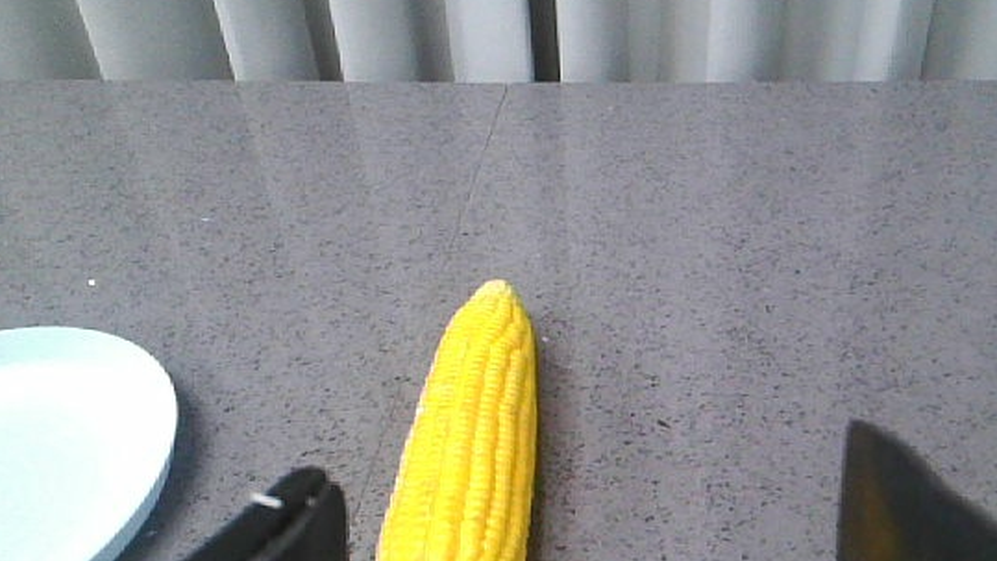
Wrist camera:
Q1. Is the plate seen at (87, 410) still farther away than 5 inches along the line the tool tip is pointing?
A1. yes

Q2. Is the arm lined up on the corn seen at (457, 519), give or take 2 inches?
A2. no

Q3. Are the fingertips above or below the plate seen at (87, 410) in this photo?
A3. below

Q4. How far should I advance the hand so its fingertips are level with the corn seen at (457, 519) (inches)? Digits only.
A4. 6.4

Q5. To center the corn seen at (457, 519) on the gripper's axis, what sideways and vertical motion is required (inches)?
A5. left 1.8 / down 4.5

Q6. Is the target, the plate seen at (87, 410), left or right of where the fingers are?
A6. left

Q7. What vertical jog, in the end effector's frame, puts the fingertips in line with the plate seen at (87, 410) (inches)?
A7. down 5.2

